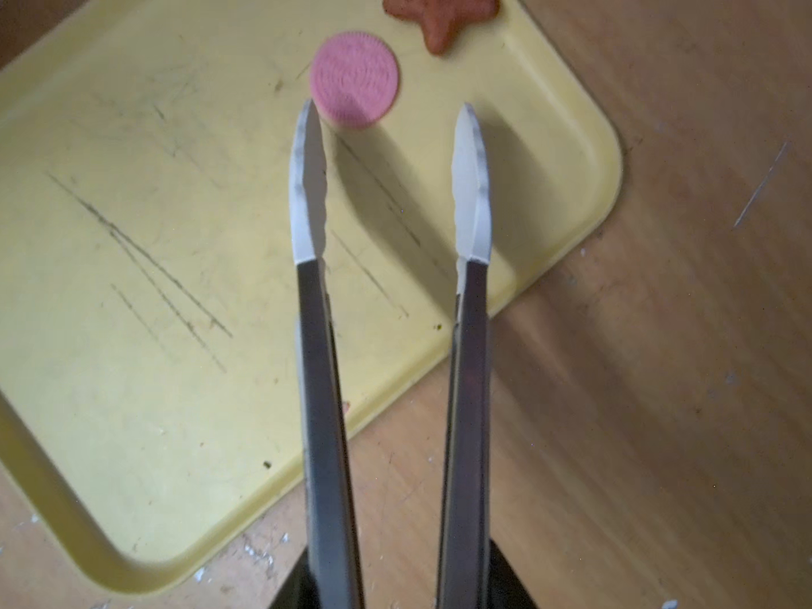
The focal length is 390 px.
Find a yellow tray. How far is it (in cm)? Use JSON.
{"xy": [75, 249], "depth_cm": 18.3}
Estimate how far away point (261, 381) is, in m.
0.183
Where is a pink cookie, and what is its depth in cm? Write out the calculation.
Position in the image: (355, 67)
Edges: (354, 32), (354, 127)
Size in pixels = 127 - 32 = 95 px
Physical size ~ 4.3 cm
Distance from the camera = focal length * physical size / size in pixels = 390 * 4.3 / 95 = 17.7 cm
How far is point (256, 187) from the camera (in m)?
0.185
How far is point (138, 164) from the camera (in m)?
0.185
